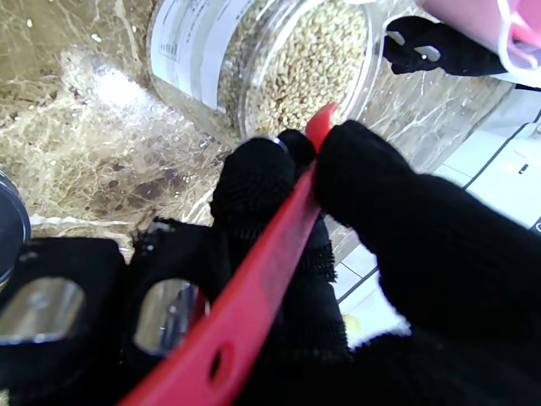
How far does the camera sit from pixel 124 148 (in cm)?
17.9

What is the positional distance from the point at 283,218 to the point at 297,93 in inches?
3.00

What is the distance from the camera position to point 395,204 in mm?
70

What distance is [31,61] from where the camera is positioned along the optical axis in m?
0.126

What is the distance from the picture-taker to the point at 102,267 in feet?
0.204

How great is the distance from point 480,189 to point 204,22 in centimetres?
92.5

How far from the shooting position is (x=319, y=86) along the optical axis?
14.2 centimetres

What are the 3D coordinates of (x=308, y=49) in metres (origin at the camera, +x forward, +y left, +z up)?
(0.124, -0.015, 0.061)

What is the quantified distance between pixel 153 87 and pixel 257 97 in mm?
87

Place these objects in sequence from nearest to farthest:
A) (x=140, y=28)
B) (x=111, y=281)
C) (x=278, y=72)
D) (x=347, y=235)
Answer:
(x=111, y=281), (x=278, y=72), (x=140, y=28), (x=347, y=235)

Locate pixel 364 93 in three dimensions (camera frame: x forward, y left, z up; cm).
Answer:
(17.2, -5.0, 5.9)

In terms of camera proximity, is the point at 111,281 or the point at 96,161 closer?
the point at 111,281

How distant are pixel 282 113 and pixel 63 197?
0.134 m

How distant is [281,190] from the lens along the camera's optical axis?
83 mm

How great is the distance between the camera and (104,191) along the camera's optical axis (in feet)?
0.604

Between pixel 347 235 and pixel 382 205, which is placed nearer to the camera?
pixel 382 205

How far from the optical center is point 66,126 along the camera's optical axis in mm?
150

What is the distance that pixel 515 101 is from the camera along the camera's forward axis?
979 millimetres

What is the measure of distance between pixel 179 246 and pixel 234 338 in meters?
0.023

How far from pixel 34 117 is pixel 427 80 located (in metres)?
0.451

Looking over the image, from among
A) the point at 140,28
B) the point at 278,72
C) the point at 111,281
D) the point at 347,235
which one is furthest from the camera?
the point at 347,235

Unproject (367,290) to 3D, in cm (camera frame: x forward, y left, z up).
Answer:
(72.6, -21.6, -19.7)

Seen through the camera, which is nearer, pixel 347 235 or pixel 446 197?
pixel 446 197
